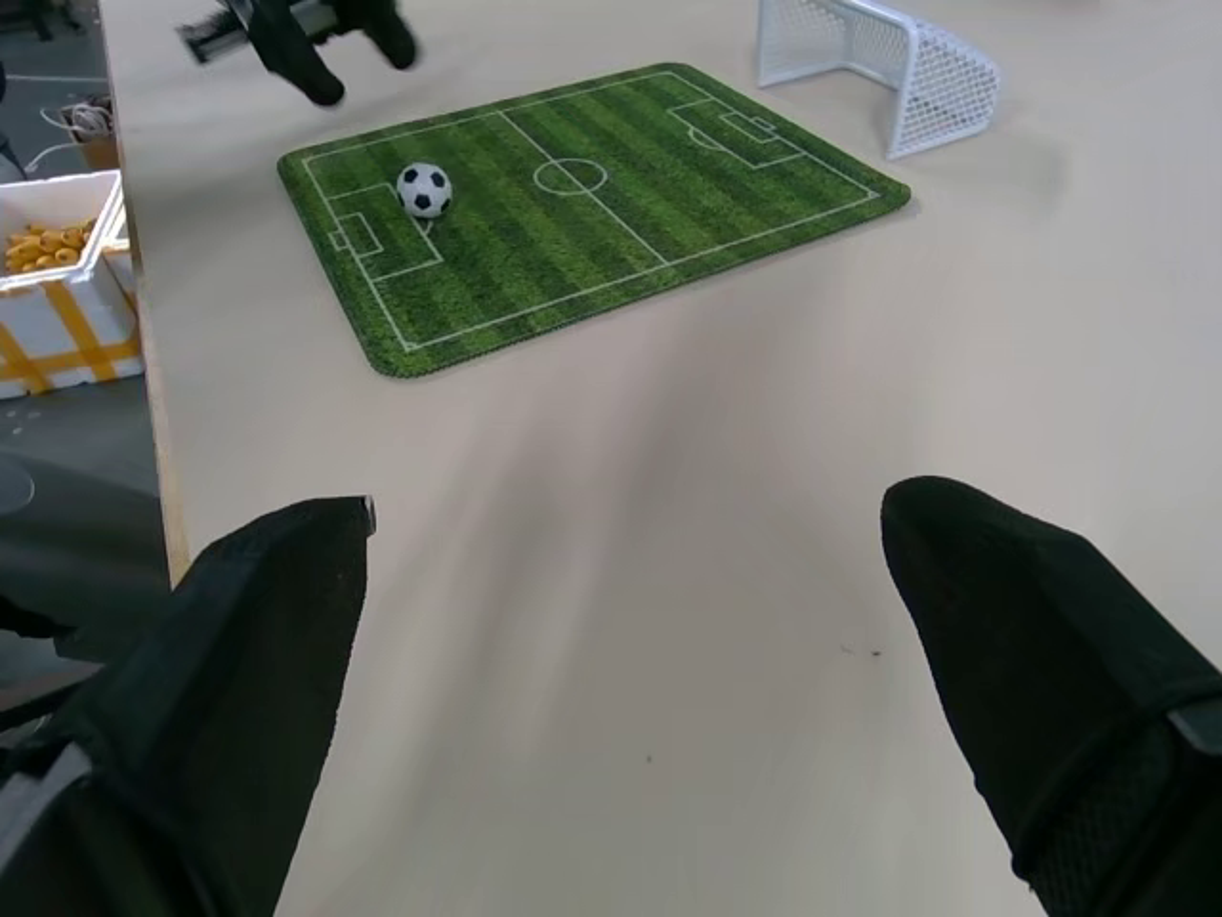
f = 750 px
Q1. width of the soccer ball at x=422, y=186?
A1. Probably around 2 centimetres.

Q2. Tell me how far into the scene the soccer ball at x=422, y=186 sits, measured from the camera.
A2. The depth is 32 centimetres.

